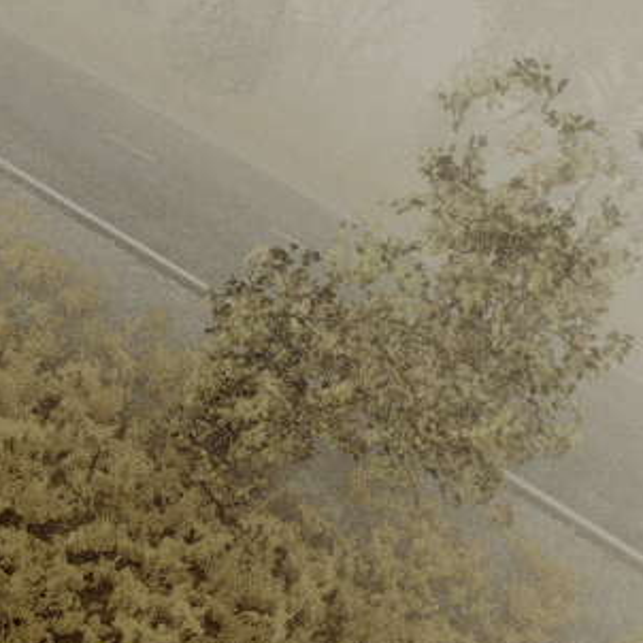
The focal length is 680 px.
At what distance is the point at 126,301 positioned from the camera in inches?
471

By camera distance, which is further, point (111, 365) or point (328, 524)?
point (111, 365)

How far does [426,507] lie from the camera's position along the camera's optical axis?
33.6 feet

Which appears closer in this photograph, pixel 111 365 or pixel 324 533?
pixel 324 533

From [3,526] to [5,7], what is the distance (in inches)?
866

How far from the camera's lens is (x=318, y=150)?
23520mm

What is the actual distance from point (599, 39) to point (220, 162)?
517 inches

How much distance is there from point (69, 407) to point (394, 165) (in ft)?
61.5

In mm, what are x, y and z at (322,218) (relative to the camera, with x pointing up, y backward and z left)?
(2756, -18316, 70)

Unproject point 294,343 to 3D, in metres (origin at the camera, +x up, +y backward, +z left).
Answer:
(-0.27, -8.11, 0.36)

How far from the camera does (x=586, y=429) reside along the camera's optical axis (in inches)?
569

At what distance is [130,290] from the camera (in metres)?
12.3

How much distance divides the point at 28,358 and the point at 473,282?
6525mm

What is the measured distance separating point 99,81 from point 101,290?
11.7 meters

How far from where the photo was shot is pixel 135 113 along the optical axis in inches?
753

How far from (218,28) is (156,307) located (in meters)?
16.0

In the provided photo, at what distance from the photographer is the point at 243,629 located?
715 centimetres

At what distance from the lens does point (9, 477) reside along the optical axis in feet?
26.2

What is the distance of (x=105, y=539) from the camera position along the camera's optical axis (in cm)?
774

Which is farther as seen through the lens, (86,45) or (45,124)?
(86,45)

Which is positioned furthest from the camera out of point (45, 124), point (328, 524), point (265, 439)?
point (45, 124)

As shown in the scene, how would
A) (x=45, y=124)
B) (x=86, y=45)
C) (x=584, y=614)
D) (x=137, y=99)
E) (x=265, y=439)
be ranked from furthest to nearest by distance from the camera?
(x=86, y=45)
(x=137, y=99)
(x=45, y=124)
(x=584, y=614)
(x=265, y=439)

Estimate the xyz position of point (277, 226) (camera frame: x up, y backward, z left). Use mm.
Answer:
(2297, -16540, 1144)
